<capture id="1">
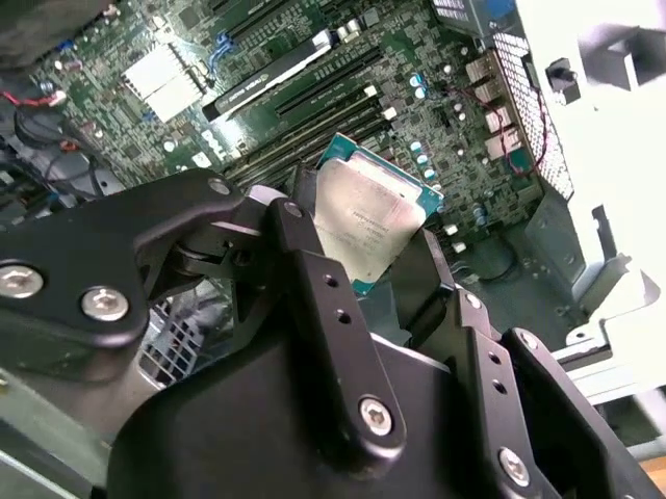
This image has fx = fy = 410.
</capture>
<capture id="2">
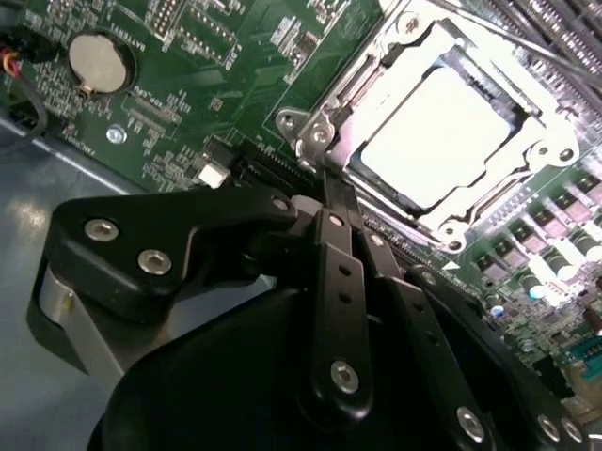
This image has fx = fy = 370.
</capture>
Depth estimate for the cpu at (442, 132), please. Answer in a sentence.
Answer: I'd say 13.6 cm.
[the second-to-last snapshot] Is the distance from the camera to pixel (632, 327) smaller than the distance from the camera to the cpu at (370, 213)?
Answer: no
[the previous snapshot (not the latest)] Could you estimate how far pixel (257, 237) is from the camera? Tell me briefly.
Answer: Somewhere near 10.8 cm.
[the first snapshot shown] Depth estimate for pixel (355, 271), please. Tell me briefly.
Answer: About 16.7 cm.
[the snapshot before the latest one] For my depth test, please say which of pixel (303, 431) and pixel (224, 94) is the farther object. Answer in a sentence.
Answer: I'd go with pixel (224, 94).
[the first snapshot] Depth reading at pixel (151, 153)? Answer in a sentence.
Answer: Pixel (151, 153) sits about 34.4 cm away.
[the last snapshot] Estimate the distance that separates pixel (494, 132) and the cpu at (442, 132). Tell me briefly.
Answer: Looks like 1.9 cm.
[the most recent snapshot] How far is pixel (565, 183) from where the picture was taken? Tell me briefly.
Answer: Somewhere near 15.3 cm.
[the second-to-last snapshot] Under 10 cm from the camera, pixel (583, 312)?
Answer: no
